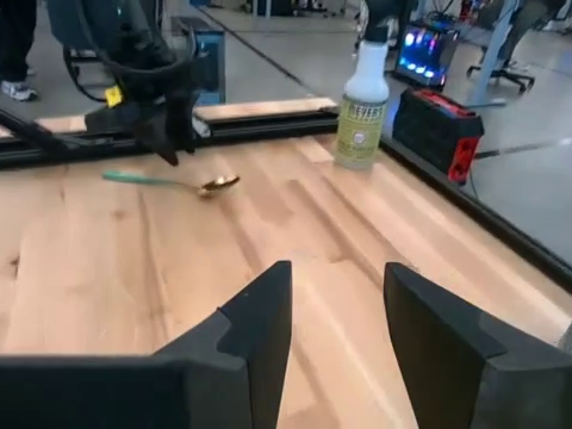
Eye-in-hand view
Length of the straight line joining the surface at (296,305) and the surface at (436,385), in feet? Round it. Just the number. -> 1
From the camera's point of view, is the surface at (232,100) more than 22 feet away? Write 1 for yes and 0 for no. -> 0
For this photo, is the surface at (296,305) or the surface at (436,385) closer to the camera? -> surface at (436,385)
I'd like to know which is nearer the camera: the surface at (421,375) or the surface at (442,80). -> surface at (421,375)
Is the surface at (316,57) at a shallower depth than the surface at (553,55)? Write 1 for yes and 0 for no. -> 1
